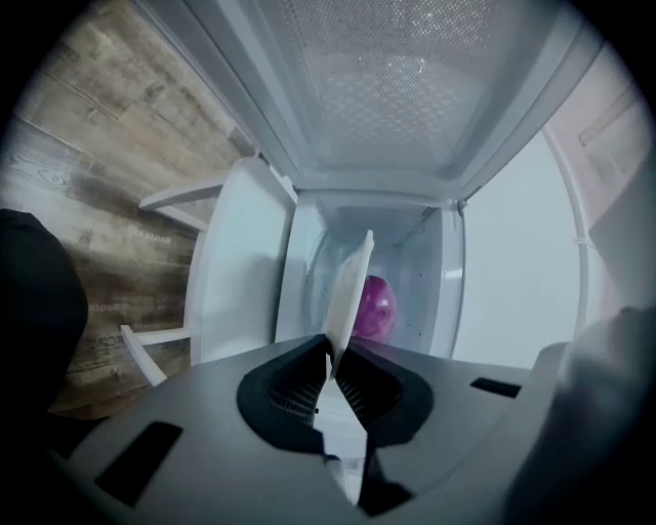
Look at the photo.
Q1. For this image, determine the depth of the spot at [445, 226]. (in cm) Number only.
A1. 16.7

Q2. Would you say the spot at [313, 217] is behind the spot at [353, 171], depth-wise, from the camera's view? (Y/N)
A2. Y.

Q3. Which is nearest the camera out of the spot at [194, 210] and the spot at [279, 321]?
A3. spot at [279, 321]

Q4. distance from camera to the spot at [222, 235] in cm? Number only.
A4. 13.1

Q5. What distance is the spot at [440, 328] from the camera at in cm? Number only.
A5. 15.2

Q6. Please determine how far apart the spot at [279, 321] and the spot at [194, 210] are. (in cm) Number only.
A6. 49.7

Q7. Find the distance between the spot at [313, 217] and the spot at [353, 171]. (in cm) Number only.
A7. 8.7

